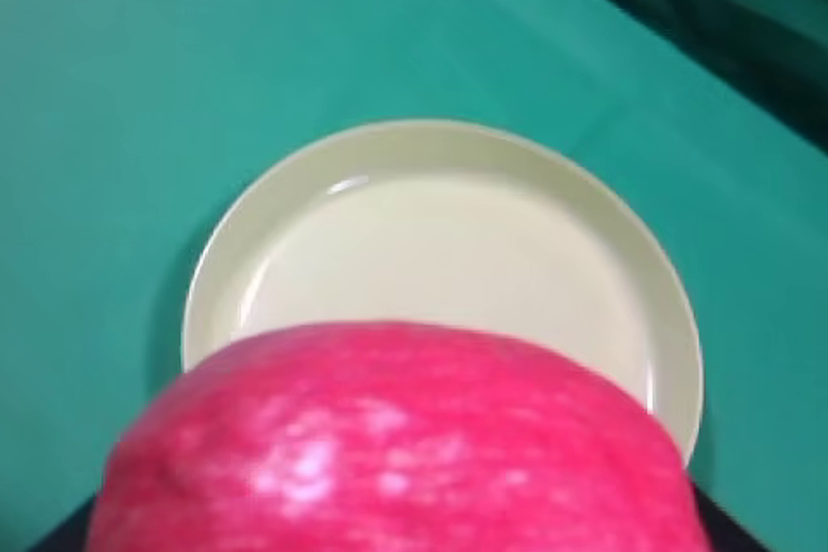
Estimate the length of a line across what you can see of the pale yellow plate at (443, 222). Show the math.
True size ≈ 17.6 cm
Opposite edges: (218, 226), (690, 312)
Size in pixels = √((690 − 218)² + (312 − 226)²) = 480 px
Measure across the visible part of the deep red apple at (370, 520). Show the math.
True size ≈ 5.9 cm
Opposite edges: (93, 520), (698, 520)
Size in pixels = 698 − 93 = 605 px
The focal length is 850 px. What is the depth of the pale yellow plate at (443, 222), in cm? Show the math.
Depth = focal length × true size ÷ size in pixels = 850 × 17.6 ÷ 480 = 31.2 cm
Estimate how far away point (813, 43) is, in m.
0.398
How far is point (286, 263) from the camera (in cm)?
32.3
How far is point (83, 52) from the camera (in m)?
0.372
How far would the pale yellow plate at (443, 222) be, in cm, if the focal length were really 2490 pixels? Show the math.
Depth = focal length × true size ÷ size in pixels = 2490 × 17.6 ÷ 480 = 91.3 cm
